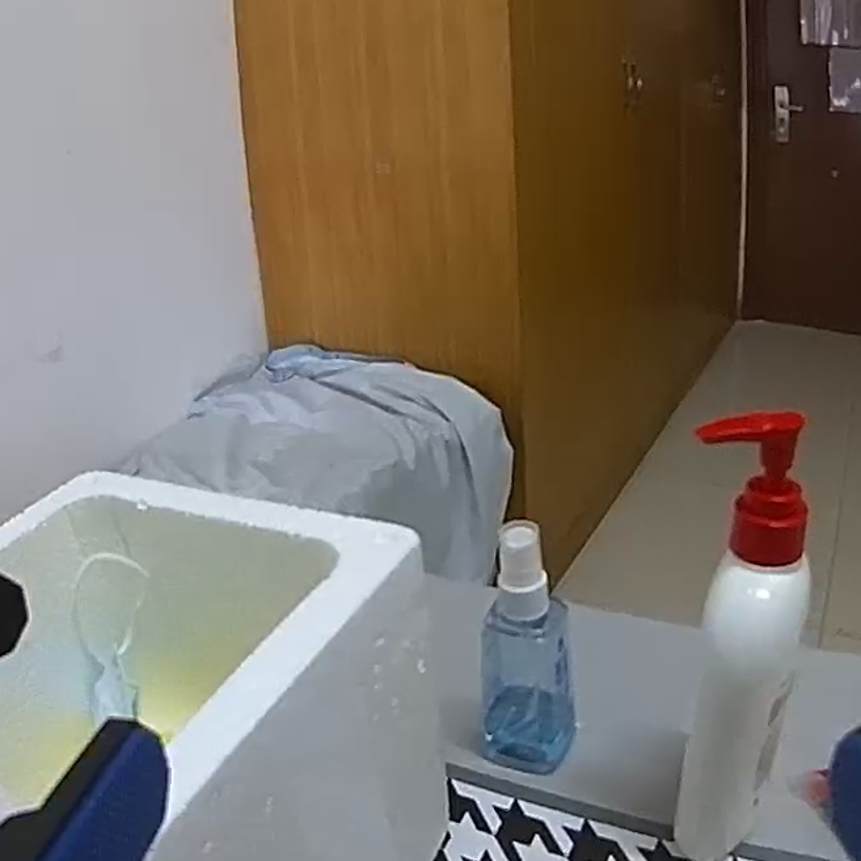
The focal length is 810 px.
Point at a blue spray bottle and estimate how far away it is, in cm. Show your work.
Location: (528, 695)
Edges: (482, 648), (568, 648)
Size in pixels = 568 - 482 = 86 px
Actual size: about 3.9 cm
Distance from the camera = focal length * actual size / size in pixels = 810 * 3.9 / 86 = 36.7 cm
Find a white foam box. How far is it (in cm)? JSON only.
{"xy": [281, 678], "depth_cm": 21.1}
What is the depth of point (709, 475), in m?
2.280
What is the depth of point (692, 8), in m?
2.205
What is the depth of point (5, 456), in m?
1.103
